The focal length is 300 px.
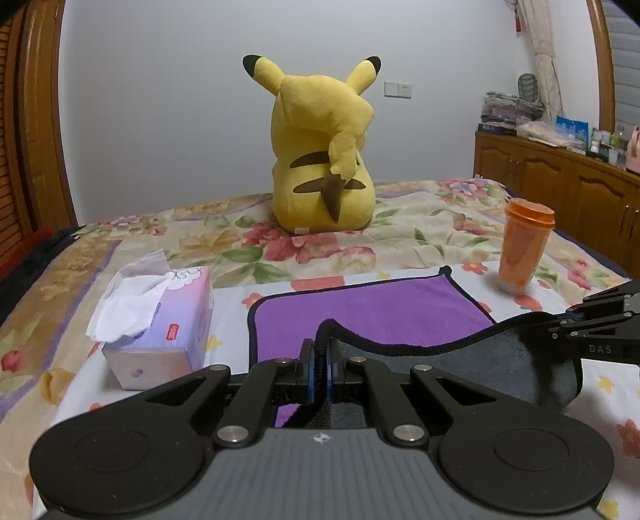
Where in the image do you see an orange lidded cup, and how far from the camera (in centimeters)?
[522,248], 35.5 centimeters

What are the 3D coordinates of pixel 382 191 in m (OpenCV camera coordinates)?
(0.185, -0.270, 0.895)

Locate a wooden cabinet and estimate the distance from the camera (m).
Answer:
(560, 188), 1.076 m

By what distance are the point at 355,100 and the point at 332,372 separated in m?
0.574

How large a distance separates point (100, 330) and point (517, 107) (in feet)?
6.529

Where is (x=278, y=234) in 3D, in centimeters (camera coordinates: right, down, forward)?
(-9.9, -9.4, 64.6)

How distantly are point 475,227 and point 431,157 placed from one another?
3.948 ft

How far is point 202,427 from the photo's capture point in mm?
66

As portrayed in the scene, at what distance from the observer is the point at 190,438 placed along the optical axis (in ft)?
0.177

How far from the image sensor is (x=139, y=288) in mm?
279

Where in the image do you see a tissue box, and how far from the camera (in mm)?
(160, 320), 249 mm

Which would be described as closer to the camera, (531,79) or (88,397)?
(88,397)

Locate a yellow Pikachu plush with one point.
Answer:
[320, 160]

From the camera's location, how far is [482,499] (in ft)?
0.116

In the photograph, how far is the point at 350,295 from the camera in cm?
39.2

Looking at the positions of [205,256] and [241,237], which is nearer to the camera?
[205,256]

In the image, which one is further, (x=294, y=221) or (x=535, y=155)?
(x=535, y=155)

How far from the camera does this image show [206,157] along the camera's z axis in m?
1.410

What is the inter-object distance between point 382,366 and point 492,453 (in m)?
0.055

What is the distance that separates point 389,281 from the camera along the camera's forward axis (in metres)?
0.421

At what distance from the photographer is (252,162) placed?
58.27 inches
